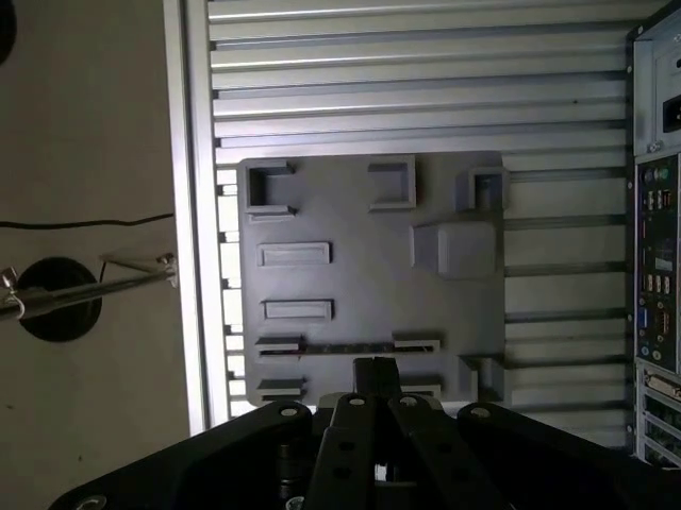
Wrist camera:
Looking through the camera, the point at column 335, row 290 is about 34.6 centimetres away.
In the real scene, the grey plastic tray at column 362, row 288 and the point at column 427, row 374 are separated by 9.0 centimetres, point to point.
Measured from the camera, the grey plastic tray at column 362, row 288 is 34.6 centimetres away.
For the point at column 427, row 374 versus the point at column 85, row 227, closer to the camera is the point at column 427, row 374.
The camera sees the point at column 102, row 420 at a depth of 116.1 centimetres.
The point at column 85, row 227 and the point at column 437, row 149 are 110.8 centimetres apart.
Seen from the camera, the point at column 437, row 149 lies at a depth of 34.5 centimetres.
